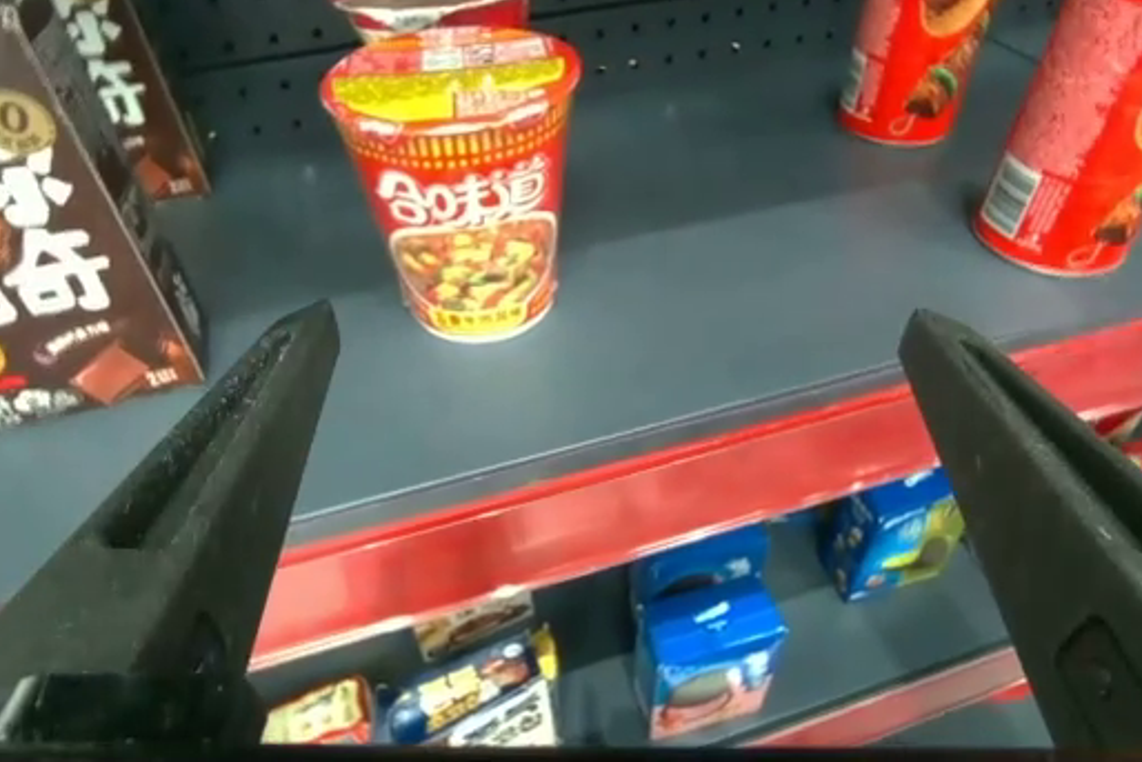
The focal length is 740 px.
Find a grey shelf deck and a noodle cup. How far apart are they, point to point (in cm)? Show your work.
Grey shelf deck: at (767, 236), depth ≈ 37.1 cm
Noodle cup: at (445, 98), depth ≈ 25.1 cm
Gap across the image ≈ 14.5 cm
Depth gap = 37.1 - 25.1 = 12.0 cm
Distance = √(gap across the image² + depth gap²) = √(14.5² + 12.0²) = 18.8 cm
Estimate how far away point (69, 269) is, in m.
0.252
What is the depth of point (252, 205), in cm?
40.6
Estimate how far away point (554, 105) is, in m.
0.251
